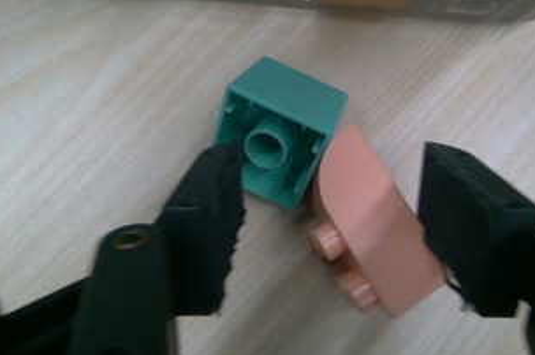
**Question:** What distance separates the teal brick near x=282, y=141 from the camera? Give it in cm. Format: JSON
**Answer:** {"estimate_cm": 10.3}

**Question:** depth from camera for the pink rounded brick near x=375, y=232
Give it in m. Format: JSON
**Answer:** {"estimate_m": 0.092}

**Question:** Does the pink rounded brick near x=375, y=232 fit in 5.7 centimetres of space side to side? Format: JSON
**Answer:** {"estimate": true}

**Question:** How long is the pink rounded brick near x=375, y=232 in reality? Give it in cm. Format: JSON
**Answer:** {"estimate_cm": 4.1}

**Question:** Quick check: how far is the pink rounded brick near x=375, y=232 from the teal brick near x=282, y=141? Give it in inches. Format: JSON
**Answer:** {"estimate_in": 1.3}

